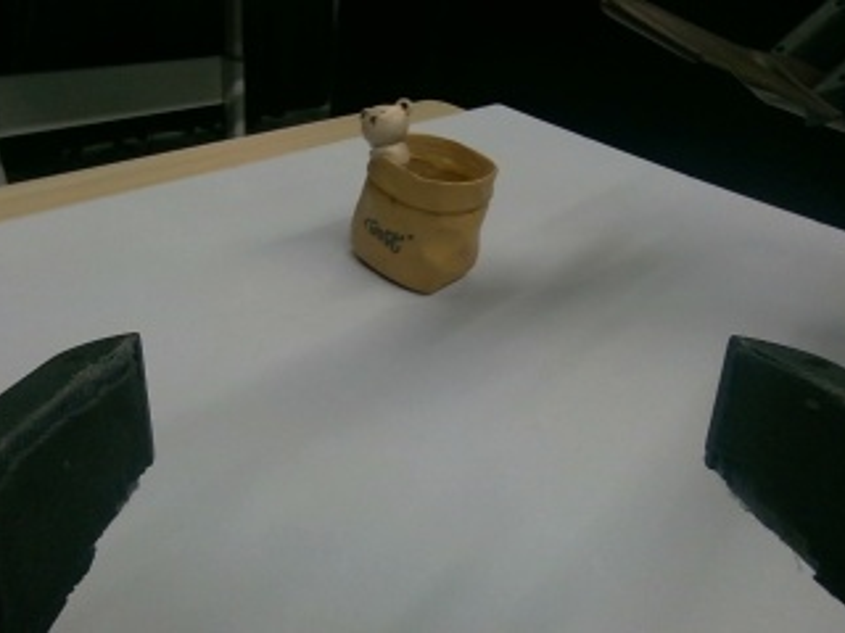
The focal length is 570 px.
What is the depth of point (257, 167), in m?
0.49
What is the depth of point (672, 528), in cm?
24.7
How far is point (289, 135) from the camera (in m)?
0.61
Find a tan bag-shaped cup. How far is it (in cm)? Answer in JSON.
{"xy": [426, 196], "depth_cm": 32.5}
